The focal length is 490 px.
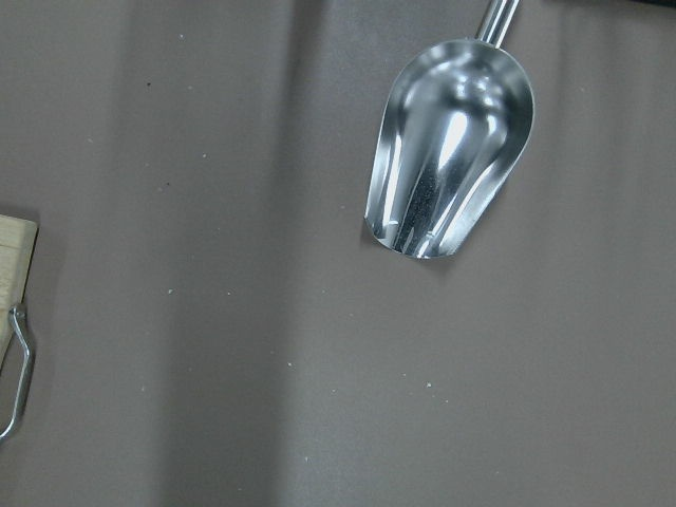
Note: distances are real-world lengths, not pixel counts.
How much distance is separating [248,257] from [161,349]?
0.09m

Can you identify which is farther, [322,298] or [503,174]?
[322,298]

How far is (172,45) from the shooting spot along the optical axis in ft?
1.20

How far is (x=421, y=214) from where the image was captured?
1.114 feet

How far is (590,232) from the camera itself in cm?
36.0

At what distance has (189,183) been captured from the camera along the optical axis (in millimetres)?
362

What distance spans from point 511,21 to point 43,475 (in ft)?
1.58

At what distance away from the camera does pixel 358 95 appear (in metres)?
0.36

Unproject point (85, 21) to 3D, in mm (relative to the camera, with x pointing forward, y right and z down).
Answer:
(365, -191, -173)

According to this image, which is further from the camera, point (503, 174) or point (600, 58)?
point (600, 58)

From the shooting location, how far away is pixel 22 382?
13.97 inches

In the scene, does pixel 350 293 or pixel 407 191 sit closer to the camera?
pixel 407 191

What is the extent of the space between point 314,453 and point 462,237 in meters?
0.19

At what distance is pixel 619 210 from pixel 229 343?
30.4 centimetres

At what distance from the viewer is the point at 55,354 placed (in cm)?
35.8

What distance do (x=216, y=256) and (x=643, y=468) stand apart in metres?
0.35

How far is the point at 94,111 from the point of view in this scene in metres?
0.36

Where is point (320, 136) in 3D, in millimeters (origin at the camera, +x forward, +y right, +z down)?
(363, -14, -86)

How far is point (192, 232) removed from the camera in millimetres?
361

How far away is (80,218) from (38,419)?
0.15 m

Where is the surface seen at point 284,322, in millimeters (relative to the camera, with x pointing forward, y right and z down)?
(359, -40, 52)
